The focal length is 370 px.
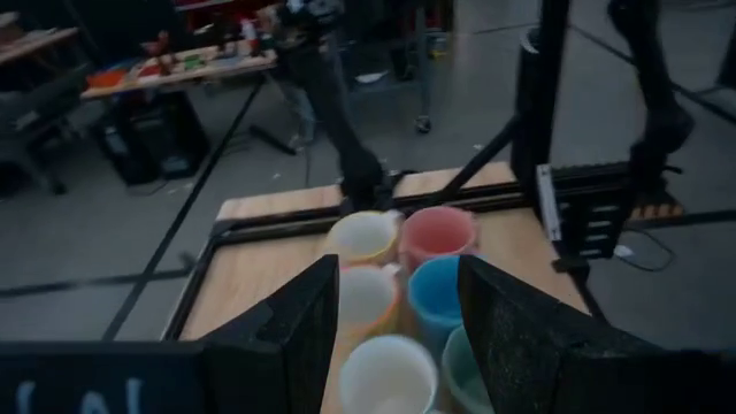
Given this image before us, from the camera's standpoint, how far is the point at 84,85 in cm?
367.5

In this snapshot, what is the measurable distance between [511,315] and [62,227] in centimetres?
398.5

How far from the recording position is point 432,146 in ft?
8.949

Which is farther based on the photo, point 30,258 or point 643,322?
point 30,258

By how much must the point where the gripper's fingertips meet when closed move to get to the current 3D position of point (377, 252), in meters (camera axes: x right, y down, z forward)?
(-0.002, 0.030, 0.326)

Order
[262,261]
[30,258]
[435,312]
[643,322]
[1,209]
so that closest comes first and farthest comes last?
[435,312], [262,261], [643,322], [30,258], [1,209]

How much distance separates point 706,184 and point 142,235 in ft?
11.924

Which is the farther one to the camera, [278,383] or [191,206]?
[191,206]

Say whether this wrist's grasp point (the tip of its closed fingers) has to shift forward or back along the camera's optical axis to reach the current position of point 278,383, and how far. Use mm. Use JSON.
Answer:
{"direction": "back", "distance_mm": 56}

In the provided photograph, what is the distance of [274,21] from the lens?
65.8 centimetres

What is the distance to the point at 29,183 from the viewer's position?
383.3 cm

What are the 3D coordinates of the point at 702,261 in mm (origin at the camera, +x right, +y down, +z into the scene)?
(1433, 221, 1590)

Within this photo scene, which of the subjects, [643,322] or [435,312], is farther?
[643,322]

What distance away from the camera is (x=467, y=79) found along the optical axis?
361.7cm

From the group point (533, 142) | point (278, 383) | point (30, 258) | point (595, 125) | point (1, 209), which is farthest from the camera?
point (1, 209)

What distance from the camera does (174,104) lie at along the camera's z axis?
3.209 m

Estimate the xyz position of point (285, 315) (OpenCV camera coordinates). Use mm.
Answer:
(-16, 19, 69)

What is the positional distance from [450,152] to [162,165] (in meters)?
2.587

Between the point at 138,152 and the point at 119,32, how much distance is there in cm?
187.1

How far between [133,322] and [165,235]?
2.634 ft

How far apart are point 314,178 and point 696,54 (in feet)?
10.862

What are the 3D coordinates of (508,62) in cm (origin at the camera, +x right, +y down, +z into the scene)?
(142.2, -151.9, 380.4)

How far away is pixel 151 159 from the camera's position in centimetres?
339.6

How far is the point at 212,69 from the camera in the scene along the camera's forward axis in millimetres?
3148

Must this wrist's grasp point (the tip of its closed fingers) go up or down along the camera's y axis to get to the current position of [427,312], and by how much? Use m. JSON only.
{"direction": "down", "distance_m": 0.085}

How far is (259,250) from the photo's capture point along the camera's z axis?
2.975ft

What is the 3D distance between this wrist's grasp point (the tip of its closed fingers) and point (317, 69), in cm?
67.4
